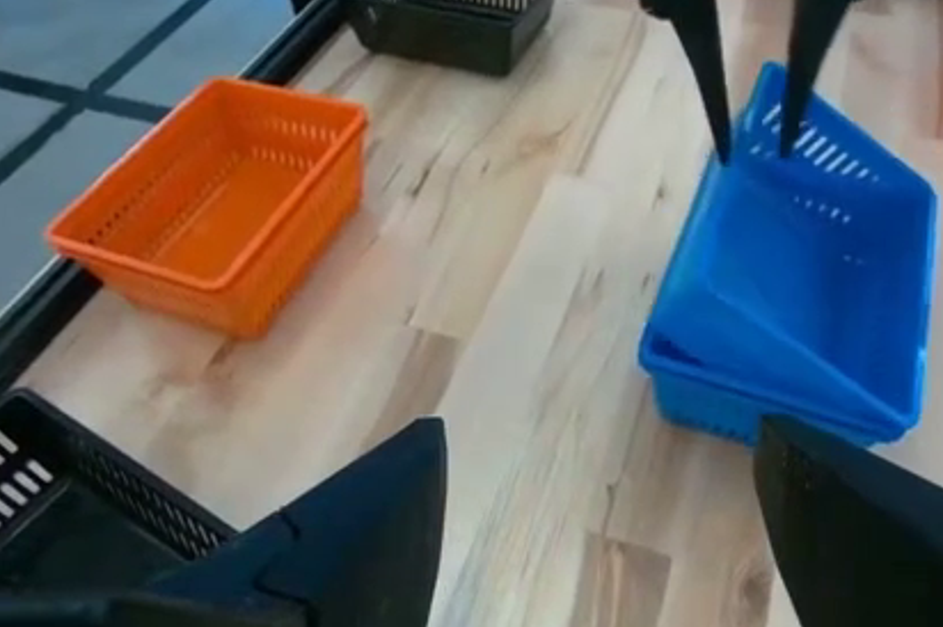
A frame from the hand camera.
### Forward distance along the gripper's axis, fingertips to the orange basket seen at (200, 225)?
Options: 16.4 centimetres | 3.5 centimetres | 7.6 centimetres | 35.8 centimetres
35.8 centimetres

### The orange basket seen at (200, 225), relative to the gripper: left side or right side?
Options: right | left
left

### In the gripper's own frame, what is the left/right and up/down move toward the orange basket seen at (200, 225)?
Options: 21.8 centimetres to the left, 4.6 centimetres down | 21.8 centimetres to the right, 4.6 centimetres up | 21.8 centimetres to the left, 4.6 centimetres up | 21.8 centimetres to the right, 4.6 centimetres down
21.8 centimetres to the left, 4.6 centimetres down

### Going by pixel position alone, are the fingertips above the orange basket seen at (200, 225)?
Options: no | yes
no

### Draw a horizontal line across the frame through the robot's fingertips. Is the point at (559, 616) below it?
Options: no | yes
yes

